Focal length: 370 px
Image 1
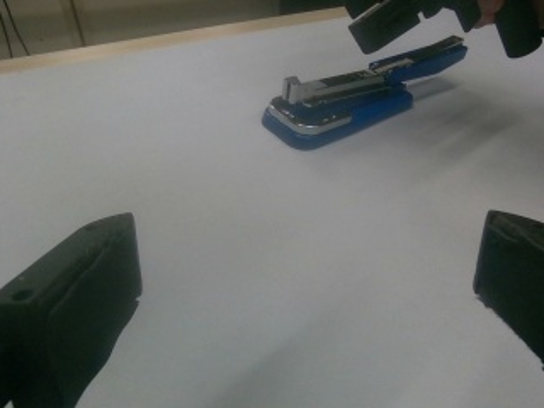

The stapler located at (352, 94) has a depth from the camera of 29 cm.
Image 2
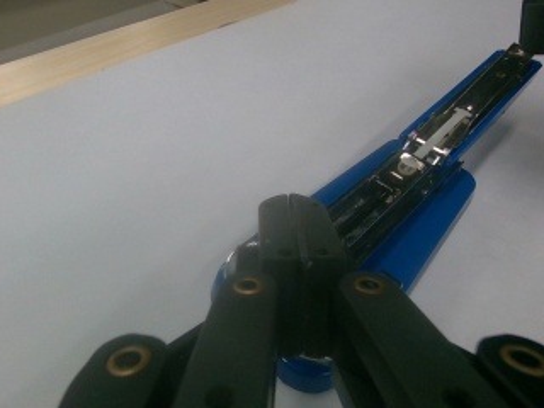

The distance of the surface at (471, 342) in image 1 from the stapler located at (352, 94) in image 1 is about 19 cm.
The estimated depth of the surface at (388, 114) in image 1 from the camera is 31 cm.
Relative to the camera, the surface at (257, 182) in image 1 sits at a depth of 23 cm.
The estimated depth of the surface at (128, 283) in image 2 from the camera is 14 cm.
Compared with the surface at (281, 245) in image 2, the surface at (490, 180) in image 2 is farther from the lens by 11 cm.
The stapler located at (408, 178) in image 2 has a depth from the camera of 15 cm.
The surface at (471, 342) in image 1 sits 16 cm from the camera.
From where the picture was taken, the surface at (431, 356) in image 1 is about 16 cm away.
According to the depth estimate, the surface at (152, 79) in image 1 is 34 cm from the camera.
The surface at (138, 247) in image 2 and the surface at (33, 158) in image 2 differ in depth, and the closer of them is the surface at (138, 247) in image 2.
